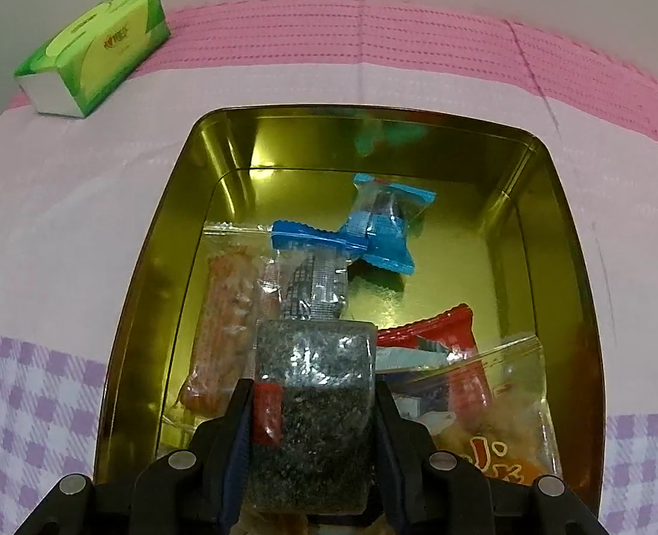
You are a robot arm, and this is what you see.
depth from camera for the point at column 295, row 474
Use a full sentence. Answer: The camera sees the point at column 295, row 474 at a depth of 9.3cm.
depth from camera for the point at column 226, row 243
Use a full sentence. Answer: The camera sees the point at column 226, row 243 at a depth of 16.4cm.
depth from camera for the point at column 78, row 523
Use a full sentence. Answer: The camera sees the point at column 78, row 523 at a depth of 4.6cm.
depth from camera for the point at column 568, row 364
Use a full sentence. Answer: The camera sees the point at column 568, row 364 at a depth of 12.7cm.
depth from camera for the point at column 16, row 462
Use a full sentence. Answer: The camera sees the point at column 16, row 462 at a depth of 12.8cm.
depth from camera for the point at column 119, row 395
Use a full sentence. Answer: The camera sees the point at column 119, row 395 at a depth of 10.9cm.
